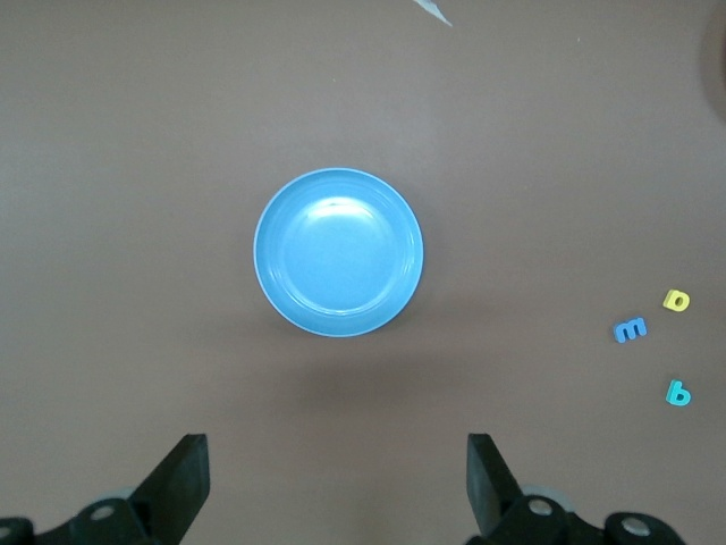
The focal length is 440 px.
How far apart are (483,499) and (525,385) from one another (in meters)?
0.466

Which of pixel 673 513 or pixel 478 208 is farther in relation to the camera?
pixel 673 513

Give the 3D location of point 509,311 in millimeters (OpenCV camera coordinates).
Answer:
(178, 42, 545)

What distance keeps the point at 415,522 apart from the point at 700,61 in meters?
0.665

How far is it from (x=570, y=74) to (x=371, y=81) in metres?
0.233

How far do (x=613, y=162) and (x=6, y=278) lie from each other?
0.756 m

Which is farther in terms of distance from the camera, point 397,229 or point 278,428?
point 278,428

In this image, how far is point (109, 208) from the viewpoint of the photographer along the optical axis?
1.740 feet

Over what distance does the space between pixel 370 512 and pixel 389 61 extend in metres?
0.566

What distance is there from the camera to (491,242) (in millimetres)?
535

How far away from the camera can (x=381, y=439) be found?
0.566m

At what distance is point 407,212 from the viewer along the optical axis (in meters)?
0.509

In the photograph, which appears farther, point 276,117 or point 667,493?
point 667,493

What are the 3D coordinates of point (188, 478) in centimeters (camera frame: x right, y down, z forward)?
(-5.5, 6.2, 13.4)

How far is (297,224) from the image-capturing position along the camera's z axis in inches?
20.79

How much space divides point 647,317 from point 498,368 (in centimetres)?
19.6

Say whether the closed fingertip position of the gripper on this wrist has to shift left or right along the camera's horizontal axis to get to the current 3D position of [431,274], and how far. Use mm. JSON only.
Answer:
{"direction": "right", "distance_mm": 90}

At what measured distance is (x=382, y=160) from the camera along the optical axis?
52.3 cm

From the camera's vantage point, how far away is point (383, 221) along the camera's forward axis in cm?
52.7

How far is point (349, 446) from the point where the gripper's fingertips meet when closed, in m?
0.432

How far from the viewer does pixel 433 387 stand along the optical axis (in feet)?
1.828

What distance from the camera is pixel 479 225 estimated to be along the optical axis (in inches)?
20.95

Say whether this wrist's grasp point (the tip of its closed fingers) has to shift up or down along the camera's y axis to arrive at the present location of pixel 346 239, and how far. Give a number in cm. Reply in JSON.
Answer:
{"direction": "up", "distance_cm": 10.8}

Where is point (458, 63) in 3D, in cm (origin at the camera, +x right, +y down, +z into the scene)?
(10.7, -25.0, 50.9)

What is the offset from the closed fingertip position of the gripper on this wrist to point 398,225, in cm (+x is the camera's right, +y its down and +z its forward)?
(4.8, -12.4, 35.8)
